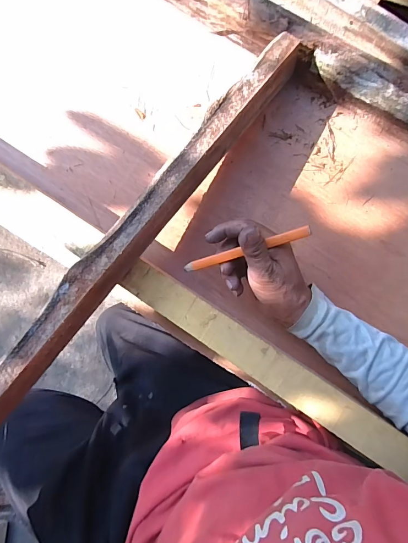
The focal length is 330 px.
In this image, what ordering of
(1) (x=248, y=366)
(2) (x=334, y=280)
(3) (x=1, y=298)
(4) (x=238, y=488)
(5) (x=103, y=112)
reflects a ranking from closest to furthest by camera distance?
(4) (x=238, y=488)
(1) (x=248, y=366)
(2) (x=334, y=280)
(5) (x=103, y=112)
(3) (x=1, y=298)

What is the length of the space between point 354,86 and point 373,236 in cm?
19.4

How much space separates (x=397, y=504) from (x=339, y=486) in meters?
0.06

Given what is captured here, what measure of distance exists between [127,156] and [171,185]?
0.476 feet

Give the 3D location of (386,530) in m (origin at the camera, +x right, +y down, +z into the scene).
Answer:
(0.114, 0.161, 0.207)

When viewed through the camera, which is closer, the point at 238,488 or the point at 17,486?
the point at 238,488

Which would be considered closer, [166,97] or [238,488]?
[238,488]

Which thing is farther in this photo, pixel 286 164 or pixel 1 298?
pixel 1 298

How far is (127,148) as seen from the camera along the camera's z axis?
477 mm

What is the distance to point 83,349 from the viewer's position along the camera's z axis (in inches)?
30.17

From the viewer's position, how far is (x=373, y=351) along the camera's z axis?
351mm

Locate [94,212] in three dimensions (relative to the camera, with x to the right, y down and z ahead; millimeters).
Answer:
(-157, -86, 480)

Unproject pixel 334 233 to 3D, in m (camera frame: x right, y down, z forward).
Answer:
(0.179, -0.053, 0.448)

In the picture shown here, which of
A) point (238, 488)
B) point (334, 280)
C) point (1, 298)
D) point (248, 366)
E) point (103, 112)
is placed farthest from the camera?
point (1, 298)

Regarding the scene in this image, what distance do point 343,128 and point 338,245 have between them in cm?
16.3

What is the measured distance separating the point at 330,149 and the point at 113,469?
1.693ft

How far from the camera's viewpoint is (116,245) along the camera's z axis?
0.36m

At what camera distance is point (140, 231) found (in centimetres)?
36.7

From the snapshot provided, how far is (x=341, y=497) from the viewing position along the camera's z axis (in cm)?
25.8

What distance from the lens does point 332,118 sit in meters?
0.45

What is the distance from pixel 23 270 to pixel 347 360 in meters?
0.73

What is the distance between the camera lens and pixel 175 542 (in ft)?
1.08

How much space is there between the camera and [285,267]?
345mm
